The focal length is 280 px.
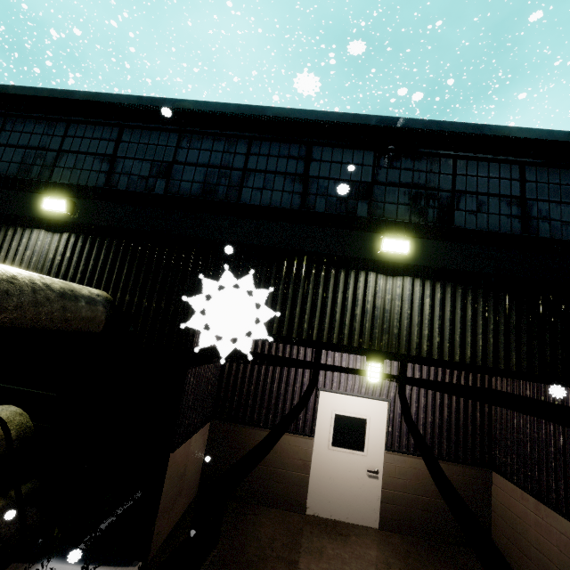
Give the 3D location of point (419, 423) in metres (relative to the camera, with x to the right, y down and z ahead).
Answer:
(2.88, 2.98, 6.12)

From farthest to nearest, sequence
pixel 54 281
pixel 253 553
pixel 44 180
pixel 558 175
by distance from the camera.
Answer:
1. pixel 44 180
2. pixel 558 175
3. pixel 253 553
4. pixel 54 281

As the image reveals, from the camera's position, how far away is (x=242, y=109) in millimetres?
5457

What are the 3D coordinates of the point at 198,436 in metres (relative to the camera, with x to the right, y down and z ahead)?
(-1.72, 3.02, 5.66)

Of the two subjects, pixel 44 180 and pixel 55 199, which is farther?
pixel 44 180

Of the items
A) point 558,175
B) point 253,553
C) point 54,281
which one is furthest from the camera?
point 558,175

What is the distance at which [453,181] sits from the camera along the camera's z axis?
17.1ft

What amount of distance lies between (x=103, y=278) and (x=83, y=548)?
4116 mm

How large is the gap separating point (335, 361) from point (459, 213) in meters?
3.86

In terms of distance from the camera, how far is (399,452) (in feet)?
19.6

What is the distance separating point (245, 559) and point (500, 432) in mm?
5335

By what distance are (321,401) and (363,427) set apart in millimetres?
1064

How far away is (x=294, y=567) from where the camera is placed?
447 cm

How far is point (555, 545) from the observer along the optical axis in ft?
14.2

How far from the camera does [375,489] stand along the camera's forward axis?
5.95 m

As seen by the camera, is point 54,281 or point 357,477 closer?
point 54,281

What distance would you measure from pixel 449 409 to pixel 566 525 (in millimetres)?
2211

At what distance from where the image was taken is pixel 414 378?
6.31 m

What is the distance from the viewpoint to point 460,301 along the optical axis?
15.2 ft

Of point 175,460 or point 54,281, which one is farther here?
point 175,460

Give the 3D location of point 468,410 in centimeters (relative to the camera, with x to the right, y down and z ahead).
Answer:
(395, 269, 612)

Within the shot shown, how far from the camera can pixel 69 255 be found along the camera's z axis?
205 inches

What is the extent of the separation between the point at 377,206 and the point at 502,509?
6.26m
